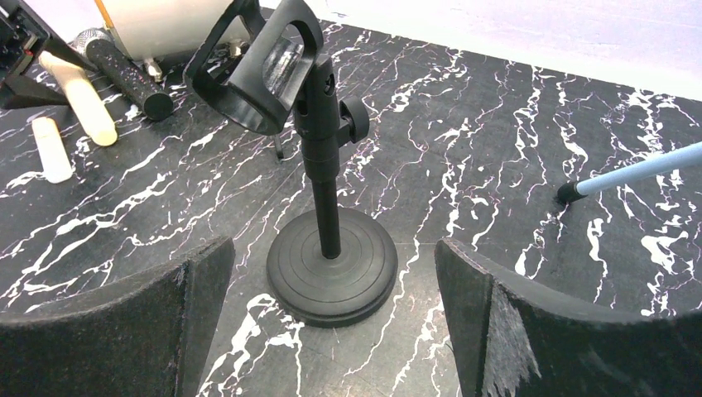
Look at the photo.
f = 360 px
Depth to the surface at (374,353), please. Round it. 0.27 meters.
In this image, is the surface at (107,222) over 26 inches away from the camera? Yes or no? No.
